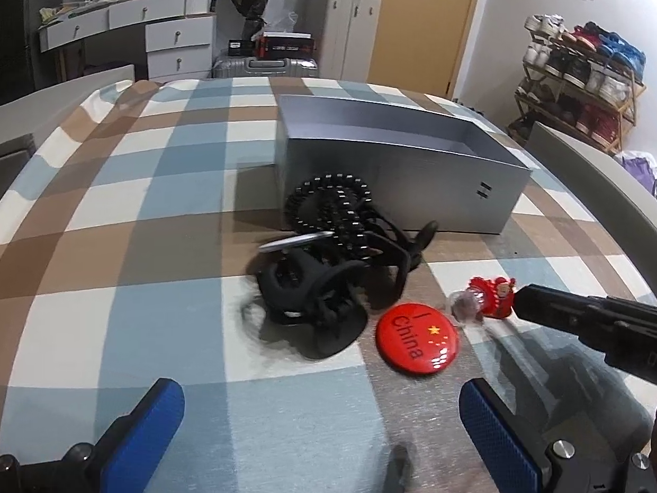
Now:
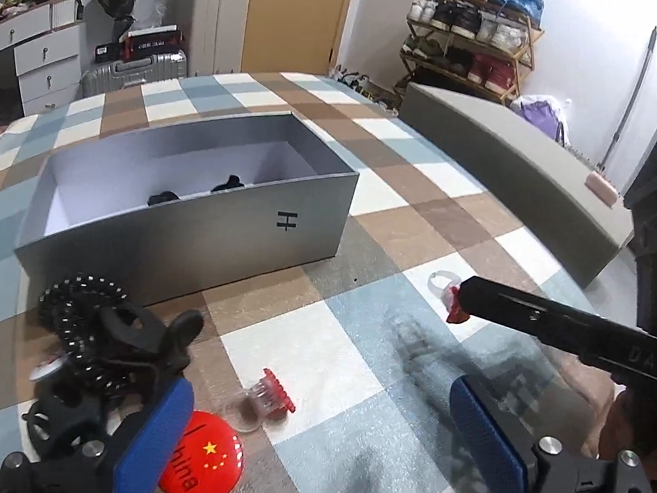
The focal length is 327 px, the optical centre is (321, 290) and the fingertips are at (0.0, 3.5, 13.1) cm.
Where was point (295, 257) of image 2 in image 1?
[475, 225]
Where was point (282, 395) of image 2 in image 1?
[492, 299]
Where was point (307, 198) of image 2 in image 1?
[498, 178]
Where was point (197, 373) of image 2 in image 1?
[412, 284]
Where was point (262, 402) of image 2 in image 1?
[476, 301]
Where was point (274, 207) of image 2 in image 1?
[477, 177]
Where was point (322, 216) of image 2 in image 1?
[502, 198]
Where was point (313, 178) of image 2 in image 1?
[504, 163]
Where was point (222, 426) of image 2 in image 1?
[442, 317]
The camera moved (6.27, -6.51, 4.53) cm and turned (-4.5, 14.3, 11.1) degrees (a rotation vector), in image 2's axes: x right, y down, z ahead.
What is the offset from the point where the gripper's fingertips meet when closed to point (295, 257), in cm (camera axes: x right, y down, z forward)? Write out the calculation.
Match in image 1: (475, 225)
Lens distortion: too large to triangulate
Depth by eye ≈ 19.7 cm
Right of the camera = (x - centre x) * depth / focal length = (295 - 321) * 19.7 / 327 = -1.6 cm
Down from the camera = (y - centre y) * depth / focal length = (257 - 290) * 19.7 / 327 = -2.0 cm
From the fingertips = (right, down, depth) - fingertips = (-1.6, -2.0, 19.7) - (0.0, 3.5, 13.1) = (-1.6, -5.5, 6.6) cm
Would the fingertips close on that exact spot? no
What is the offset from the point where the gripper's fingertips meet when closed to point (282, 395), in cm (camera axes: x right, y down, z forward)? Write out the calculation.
Match in image 1: (492, 299)
Lens distortion: large, but it mostly cancels out here
Corrected for the turn = (492, 299) rotated by (4.5, -14.3, -11.1) degrees = (396, 251)
Disparity in y = 251 - 395 = -144 px
Pixels from centre = 251 - 290 = -39 px
Depth = (focal length * move down - pixels from centre * move ahead) / disparity = (327 * (-6.51) - (-39) * 4.53) / (-144) = (-2128.77 - (-176.67)) / (-144) = -1952.1 / (-144) = 13.6 cm
Right of the camera ≈ -1.7 cm
Down from the camera ≈ 4.5 cm
From the fingertips = (right, down, depth) - fingertips = (-1.7, 4.5, 13.6) - (0.0, 3.5, 13.1) = (-1.7, 1.0, 0.5) cm
Would the fingertips close on that exact spot? maybe
